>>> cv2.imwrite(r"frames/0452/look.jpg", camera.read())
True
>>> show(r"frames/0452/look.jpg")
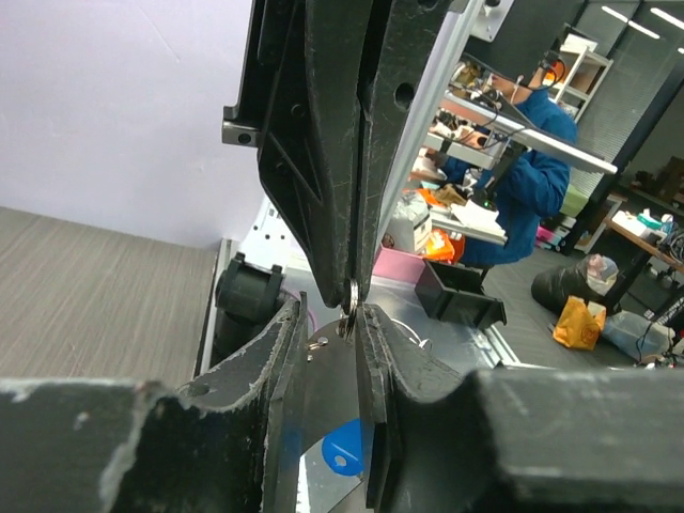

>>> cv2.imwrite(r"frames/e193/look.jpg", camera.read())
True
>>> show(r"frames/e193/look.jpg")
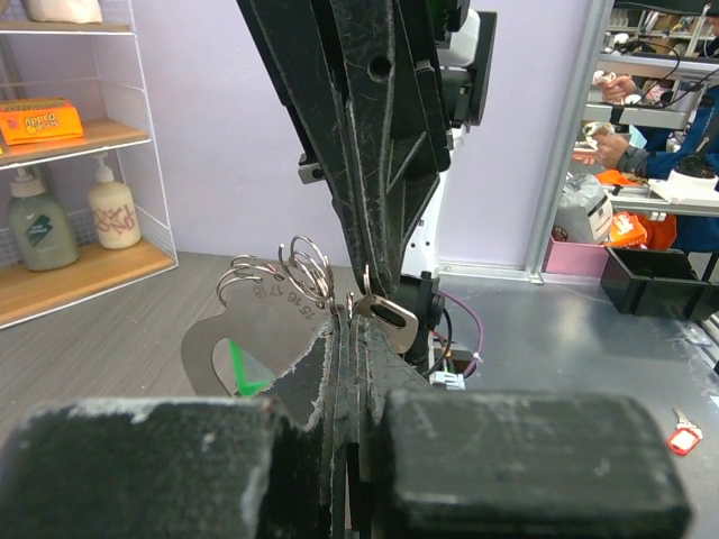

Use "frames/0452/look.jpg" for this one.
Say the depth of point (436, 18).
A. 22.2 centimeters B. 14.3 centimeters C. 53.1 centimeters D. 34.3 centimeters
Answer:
B. 14.3 centimeters
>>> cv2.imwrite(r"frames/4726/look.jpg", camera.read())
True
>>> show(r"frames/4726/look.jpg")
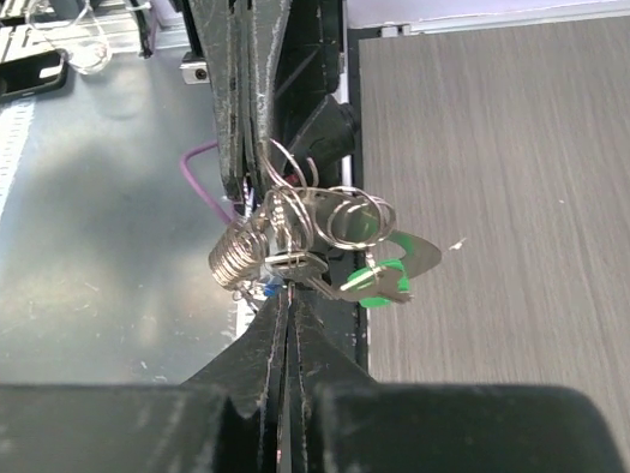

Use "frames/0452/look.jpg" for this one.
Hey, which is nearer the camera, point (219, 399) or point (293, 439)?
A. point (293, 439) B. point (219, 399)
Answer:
B. point (219, 399)
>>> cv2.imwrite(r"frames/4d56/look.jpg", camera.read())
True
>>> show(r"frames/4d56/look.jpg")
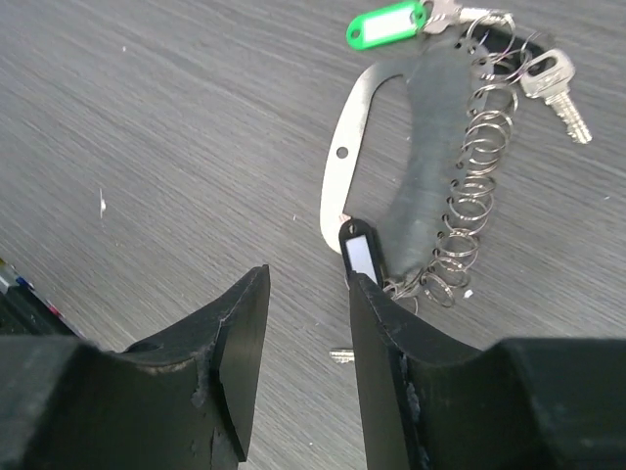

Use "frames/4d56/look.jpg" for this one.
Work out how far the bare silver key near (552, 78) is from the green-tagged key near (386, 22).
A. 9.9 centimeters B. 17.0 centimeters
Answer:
A. 9.9 centimeters
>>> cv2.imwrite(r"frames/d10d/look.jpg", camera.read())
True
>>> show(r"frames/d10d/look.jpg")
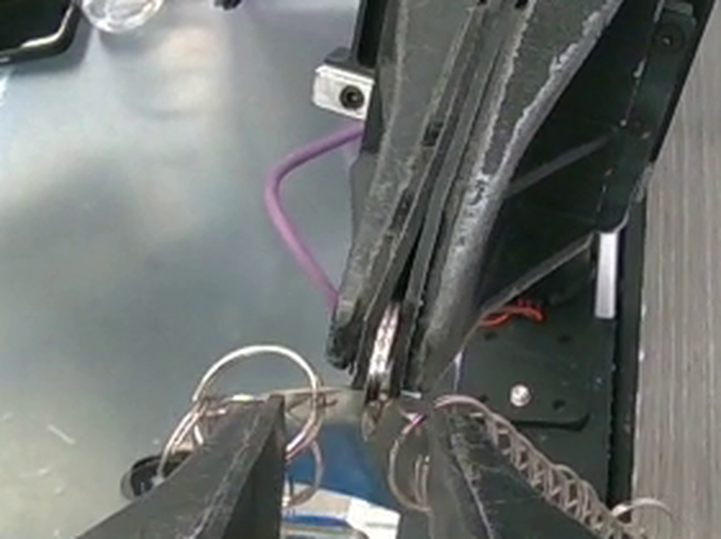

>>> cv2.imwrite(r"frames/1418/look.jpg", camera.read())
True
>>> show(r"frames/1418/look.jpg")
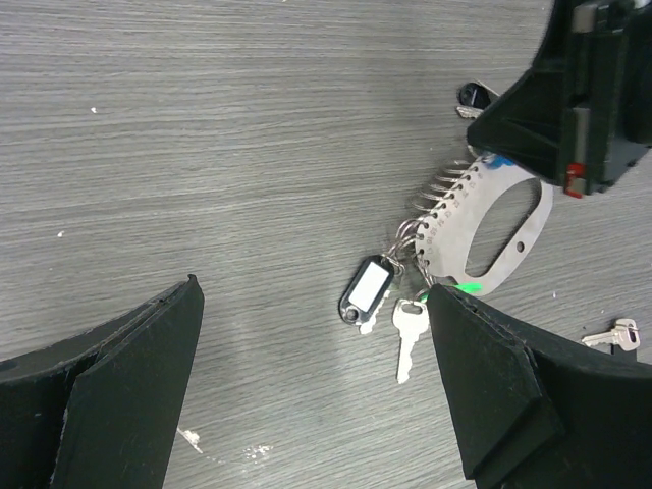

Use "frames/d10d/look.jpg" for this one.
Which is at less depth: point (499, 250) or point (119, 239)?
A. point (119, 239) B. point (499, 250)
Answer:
B. point (499, 250)
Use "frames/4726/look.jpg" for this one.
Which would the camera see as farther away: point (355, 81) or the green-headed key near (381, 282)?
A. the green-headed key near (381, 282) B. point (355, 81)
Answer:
B. point (355, 81)
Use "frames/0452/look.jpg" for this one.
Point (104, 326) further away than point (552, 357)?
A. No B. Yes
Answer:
A. No
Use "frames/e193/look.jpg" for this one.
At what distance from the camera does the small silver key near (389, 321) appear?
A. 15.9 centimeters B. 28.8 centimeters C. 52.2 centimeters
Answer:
A. 15.9 centimeters
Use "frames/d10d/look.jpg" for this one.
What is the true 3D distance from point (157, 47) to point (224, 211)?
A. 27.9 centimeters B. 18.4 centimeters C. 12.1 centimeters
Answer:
B. 18.4 centimeters
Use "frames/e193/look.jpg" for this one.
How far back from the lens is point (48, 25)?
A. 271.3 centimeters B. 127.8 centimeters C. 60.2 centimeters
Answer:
C. 60.2 centimeters
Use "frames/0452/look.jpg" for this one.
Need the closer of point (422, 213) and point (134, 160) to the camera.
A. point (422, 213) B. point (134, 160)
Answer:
B. point (134, 160)
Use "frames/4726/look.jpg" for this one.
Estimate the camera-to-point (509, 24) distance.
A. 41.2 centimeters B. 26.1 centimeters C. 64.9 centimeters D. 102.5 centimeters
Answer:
C. 64.9 centimeters
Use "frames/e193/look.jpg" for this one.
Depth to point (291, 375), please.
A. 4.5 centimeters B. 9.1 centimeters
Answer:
B. 9.1 centimeters
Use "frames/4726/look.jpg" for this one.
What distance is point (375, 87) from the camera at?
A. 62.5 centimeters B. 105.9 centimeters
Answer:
A. 62.5 centimeters
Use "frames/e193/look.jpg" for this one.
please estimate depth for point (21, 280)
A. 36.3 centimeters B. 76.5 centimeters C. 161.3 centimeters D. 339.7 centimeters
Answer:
B. 76.5 centimeters
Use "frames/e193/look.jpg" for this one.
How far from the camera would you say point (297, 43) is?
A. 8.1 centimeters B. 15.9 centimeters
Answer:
B. 15.9 centimeters
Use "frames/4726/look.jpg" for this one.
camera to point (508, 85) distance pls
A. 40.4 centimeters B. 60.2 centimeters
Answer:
B. 60.2 centimeters
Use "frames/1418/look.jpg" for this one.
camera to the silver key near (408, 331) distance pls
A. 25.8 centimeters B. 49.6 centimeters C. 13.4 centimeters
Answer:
A. 25.8 centimeters
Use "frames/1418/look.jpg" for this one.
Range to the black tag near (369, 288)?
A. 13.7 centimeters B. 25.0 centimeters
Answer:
B. 25.0 centimeters
